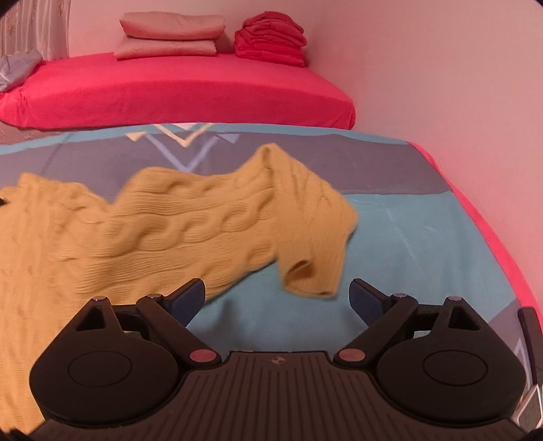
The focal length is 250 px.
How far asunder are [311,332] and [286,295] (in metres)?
0.039

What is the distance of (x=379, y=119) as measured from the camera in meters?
0.812

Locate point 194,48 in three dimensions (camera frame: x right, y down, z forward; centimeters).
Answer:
(-36.8, -78.8, 91.1)

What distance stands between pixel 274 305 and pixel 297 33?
132.7cm

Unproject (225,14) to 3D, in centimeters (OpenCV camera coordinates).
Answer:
(-26.8, -111.5, 99.9)

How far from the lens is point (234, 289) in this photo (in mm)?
203

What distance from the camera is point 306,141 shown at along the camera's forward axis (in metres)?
0.435

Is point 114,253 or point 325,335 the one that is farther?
point 325,335

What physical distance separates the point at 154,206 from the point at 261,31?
122.1 centimetres

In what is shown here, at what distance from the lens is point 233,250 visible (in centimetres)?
21.6

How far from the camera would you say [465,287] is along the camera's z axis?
0.888 feet

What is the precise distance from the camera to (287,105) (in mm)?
842

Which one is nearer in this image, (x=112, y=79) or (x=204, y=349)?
(x=204, y=349)

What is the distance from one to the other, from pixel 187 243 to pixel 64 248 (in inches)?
5.16

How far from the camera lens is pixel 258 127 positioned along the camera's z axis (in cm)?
43.1

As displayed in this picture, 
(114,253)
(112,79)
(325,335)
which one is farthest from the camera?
(112,79)

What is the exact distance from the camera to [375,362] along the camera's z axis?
57 millimetres

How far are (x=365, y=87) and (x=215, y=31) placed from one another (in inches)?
28.21

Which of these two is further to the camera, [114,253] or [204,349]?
[114,253]

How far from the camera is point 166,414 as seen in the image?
0.036m

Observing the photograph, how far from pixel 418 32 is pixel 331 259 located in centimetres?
87.0

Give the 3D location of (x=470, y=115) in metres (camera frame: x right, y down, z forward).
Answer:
(0.505, -0.282, 0.477)

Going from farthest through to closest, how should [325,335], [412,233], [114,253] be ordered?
[412,233] > [325,335] > [114,253]
